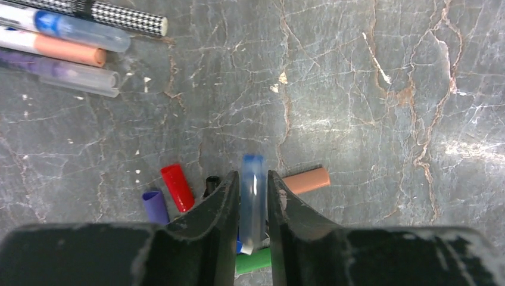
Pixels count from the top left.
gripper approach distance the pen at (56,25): 4.6 centimetres
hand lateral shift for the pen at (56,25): Left by 9.7 centimetres
